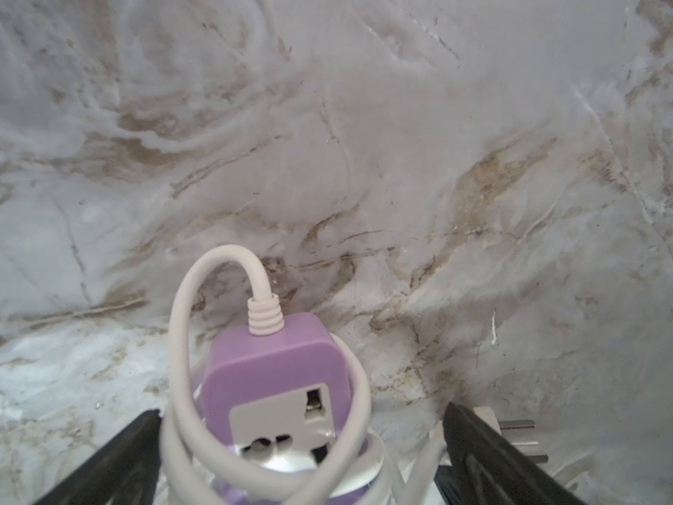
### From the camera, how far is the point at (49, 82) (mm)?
Maybe 101 mm.

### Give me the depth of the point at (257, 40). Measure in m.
The camera is 0.117 m from the point at (257, 40).

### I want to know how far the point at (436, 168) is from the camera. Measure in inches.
Roughly 5.6 in.

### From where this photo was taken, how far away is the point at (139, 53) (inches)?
4.2 in, roughly.

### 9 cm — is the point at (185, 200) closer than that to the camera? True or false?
false

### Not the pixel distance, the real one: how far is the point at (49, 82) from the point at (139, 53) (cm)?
About 3.6 cm.

